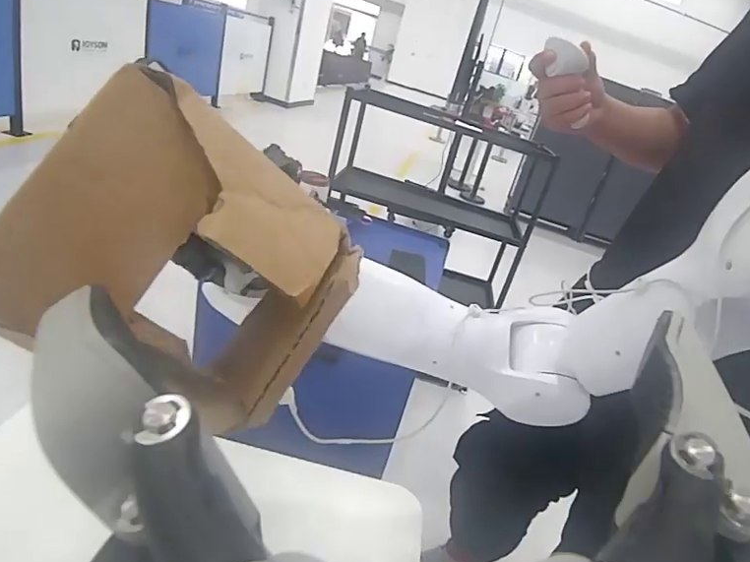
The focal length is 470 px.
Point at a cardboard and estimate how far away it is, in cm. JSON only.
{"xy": [148, 167], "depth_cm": 12.9}
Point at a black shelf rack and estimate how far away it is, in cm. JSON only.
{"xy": [397, 196], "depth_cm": 186.9}
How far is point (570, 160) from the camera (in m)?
4.565
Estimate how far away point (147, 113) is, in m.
0.127
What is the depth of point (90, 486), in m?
0.078
